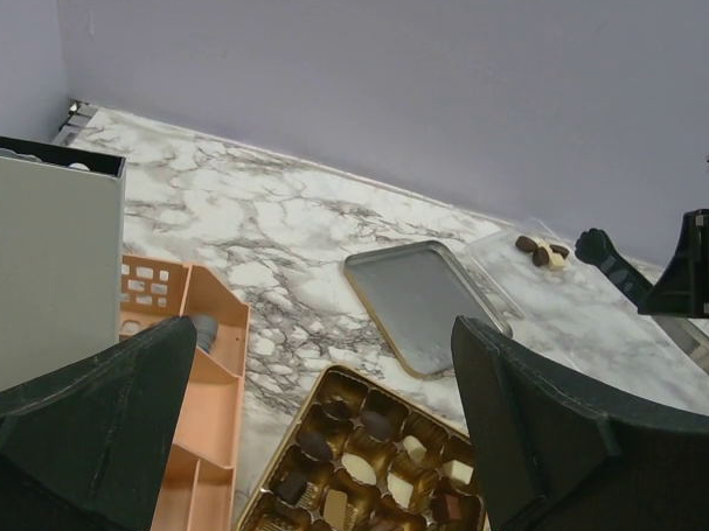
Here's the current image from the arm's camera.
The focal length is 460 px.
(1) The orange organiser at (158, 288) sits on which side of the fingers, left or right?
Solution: left
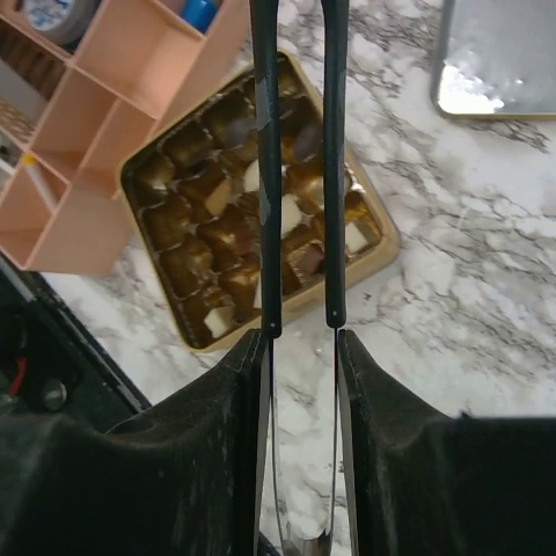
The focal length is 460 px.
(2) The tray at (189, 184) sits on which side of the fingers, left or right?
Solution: left
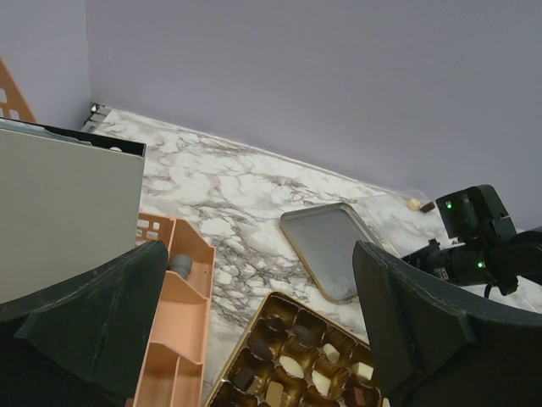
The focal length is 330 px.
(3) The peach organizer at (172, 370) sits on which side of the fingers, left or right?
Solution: left
